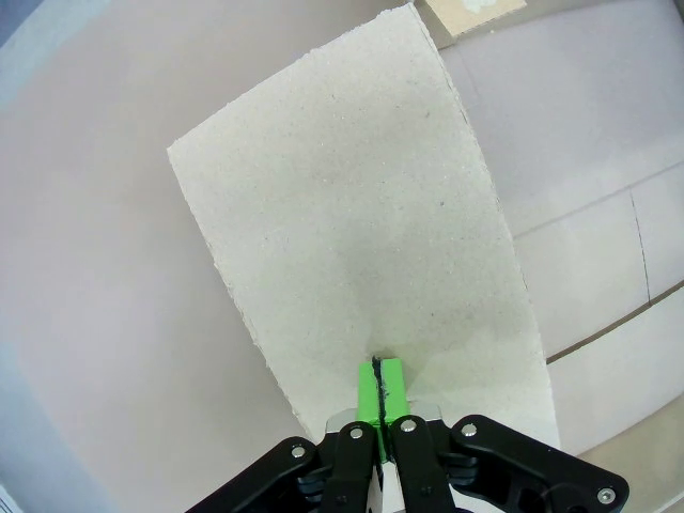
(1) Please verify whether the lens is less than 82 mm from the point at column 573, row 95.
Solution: No.
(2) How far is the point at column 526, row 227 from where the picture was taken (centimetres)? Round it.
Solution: 22 cm.
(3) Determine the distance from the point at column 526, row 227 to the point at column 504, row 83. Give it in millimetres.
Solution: 90 mm.
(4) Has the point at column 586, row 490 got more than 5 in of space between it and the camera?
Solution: No.
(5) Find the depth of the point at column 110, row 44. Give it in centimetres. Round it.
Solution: 22 cm.
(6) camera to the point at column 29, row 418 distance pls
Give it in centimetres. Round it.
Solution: 34 cm.
